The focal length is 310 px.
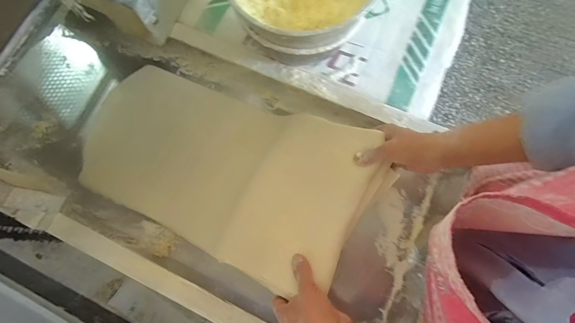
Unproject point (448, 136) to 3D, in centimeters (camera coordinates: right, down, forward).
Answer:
(20.8, -3.2, 40.4)

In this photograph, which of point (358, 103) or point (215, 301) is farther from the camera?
point (358, 103)

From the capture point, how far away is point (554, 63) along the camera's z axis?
1.229 m

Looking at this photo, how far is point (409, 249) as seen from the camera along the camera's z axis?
53.5 centimetres

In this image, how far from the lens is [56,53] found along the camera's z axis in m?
0.688

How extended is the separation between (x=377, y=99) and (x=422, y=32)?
0.553ft

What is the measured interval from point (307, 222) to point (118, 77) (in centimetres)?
51.5

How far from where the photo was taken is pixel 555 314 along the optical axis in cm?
17.3

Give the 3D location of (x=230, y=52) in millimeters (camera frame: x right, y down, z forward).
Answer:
(-108, -209, 595)

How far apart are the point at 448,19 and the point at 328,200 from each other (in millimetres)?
434

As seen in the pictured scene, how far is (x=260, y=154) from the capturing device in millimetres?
492

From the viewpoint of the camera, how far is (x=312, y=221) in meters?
0.471

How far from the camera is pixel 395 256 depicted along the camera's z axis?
536 millimetres

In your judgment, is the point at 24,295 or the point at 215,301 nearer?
the point at 215,301

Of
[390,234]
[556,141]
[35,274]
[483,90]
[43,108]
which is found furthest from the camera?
[483,90]

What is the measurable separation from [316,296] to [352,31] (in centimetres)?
39.7

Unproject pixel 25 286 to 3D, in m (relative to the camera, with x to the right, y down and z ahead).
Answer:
(-0.832, 0.396, 0.988)

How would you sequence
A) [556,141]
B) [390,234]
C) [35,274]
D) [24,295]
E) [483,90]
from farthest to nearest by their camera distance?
1. [483,90]
2. [35,274]
3. [24,295]
4. [390,234]
5. [556,141]

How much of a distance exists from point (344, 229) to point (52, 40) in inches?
29.63

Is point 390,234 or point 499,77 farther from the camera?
point 499,77

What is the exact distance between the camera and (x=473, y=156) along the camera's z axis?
0.396m

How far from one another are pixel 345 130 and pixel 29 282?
1182 millimetres

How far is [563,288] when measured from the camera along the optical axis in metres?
0.179
